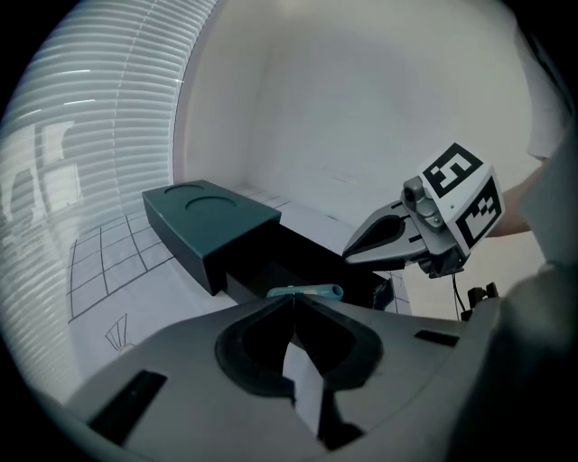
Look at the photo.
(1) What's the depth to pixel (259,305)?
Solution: Estimated at 7.9 centimetres.
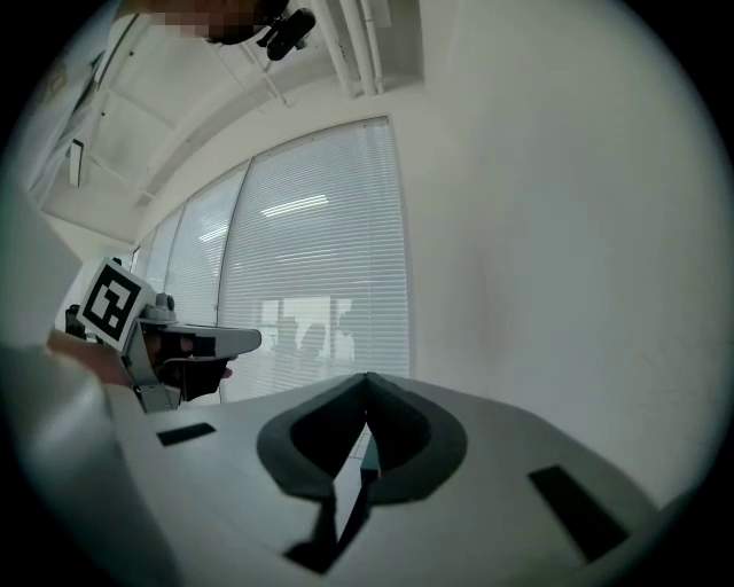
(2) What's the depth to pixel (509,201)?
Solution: Estimated at 43.4 centimetres.
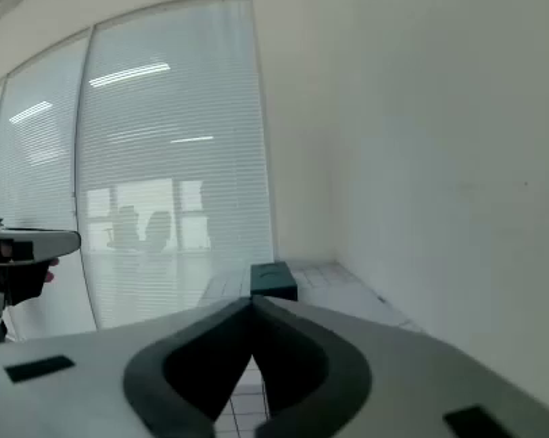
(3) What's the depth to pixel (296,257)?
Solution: Estimated at 95.1 centimetres.
